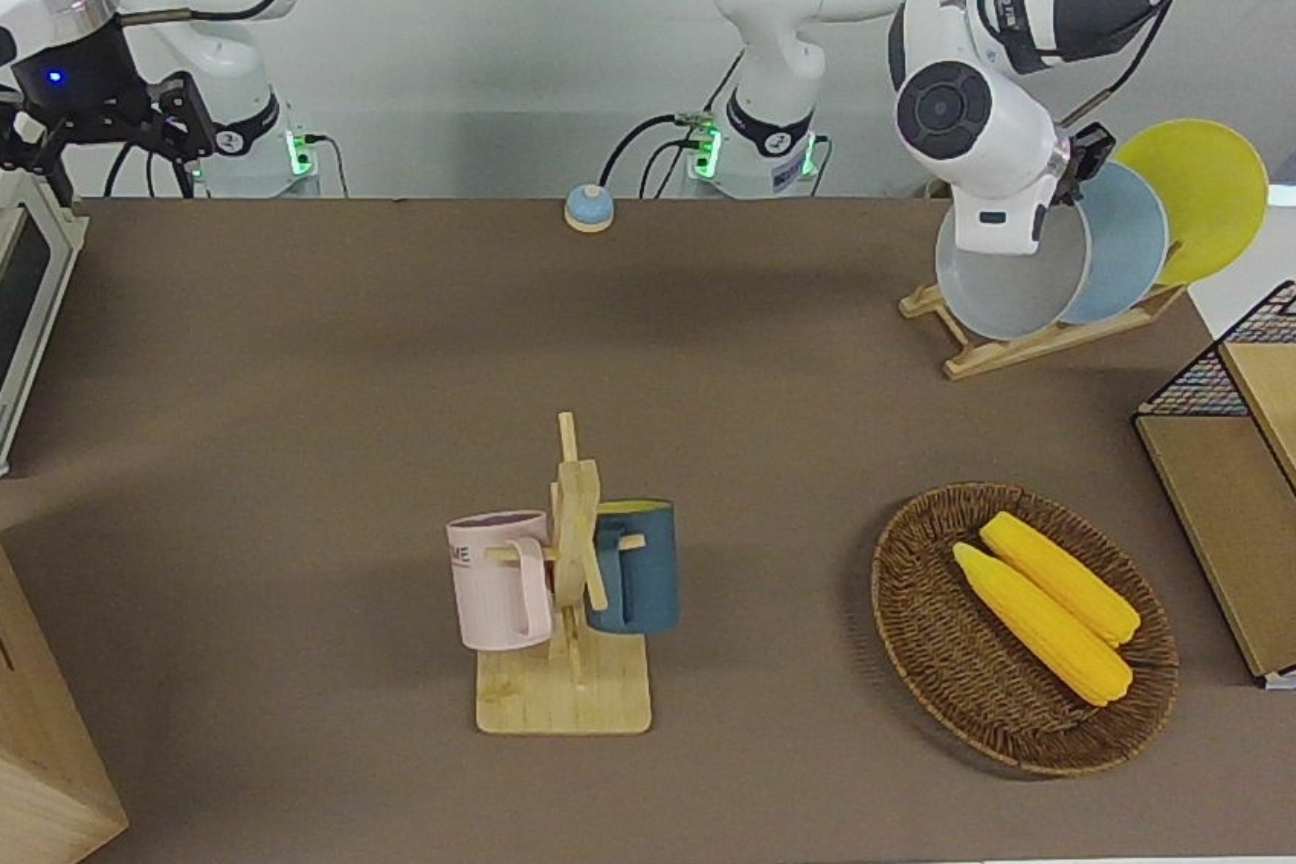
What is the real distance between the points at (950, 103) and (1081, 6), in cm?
10.5
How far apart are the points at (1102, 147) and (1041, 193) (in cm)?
13.8
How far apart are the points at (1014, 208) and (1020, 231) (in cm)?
2.0
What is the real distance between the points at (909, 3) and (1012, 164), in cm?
15.7
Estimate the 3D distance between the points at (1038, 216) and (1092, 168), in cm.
14.9
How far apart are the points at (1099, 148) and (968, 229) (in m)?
0.165
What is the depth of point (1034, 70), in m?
0.731
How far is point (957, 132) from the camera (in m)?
0.701
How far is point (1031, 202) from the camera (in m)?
0.792
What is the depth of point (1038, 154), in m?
0.764
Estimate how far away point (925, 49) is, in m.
0.731
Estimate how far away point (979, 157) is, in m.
0.712
